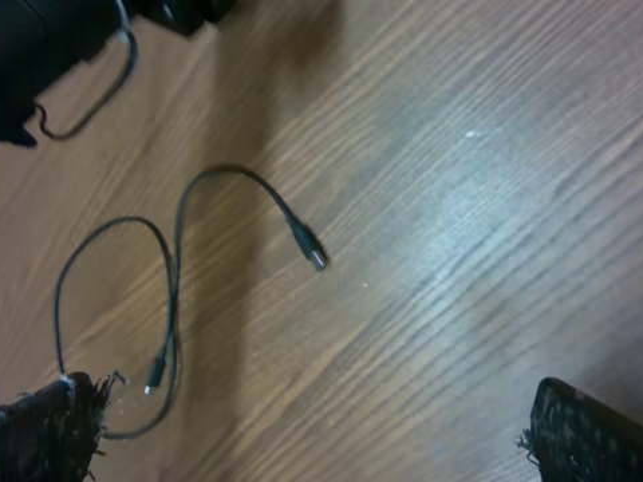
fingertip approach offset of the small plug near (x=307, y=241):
230 millimeters
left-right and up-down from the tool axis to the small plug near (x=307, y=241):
left: 13 millimeters; down: 69 millimeters
